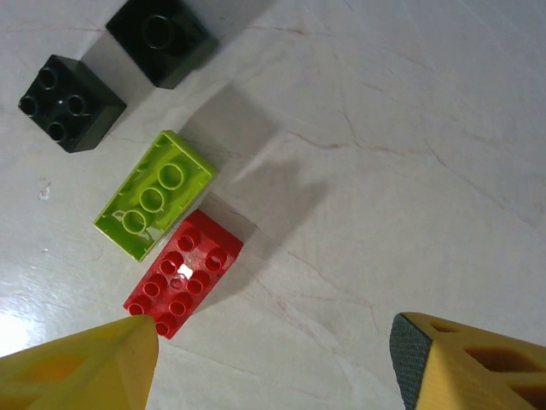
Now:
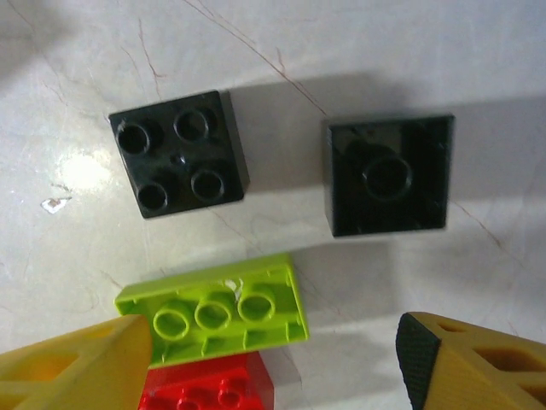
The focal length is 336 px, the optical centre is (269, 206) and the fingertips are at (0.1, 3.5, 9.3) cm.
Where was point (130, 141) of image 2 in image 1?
[27, 108]
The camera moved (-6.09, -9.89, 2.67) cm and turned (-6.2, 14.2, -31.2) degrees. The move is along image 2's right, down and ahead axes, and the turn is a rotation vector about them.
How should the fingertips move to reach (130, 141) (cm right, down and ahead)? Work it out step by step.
In image 1: (27, 108)
Lens distortion: small
With the camera's turn undone = (27, 108) rotated by (6.2, -14.2, 31.2) degrees = (-15, -134)
Disparity in y = -134 − 141 = -275 px
Pixels from centre = -134 − 206 = -340 px
Depth = (focal length × move down − pixels from centre × move ahead) ÷ disparity = (336 × (-9.89) − (-340) × 2.67) ÷ (-275) = (-3323.04 − (-907.8)) ÷ (-275) = -2415.24 ÷ (-275) = 8.8 cm
Right of the camera = (x − centre x) × depth ÷ focal length = (130 − 269) × 8.8 ÷ 336 = -3.6 cm
Down from the camera = (y − centre y) × depth ÷ focal length = (141 − 206) × 8.8 ÷ 336 = -1.7 cm
Offset = (right, down, depth) − fingertips = (-3.6, -1.7, 8.8) − (0.1, 3.5, 9.3) = (-3.7, -5.2, -0.5) cm
Between the fingers? no
